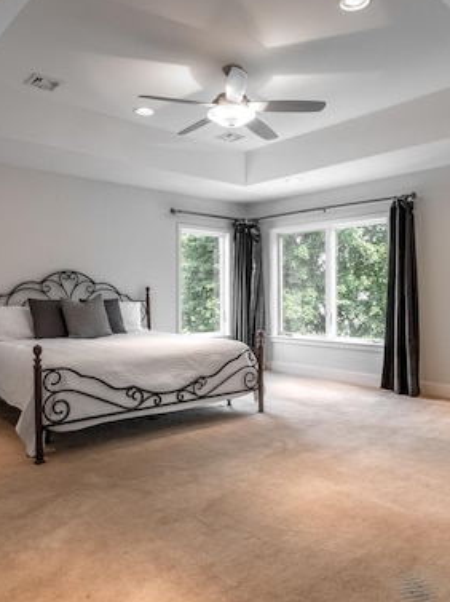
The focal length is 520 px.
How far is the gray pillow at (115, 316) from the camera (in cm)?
562.1
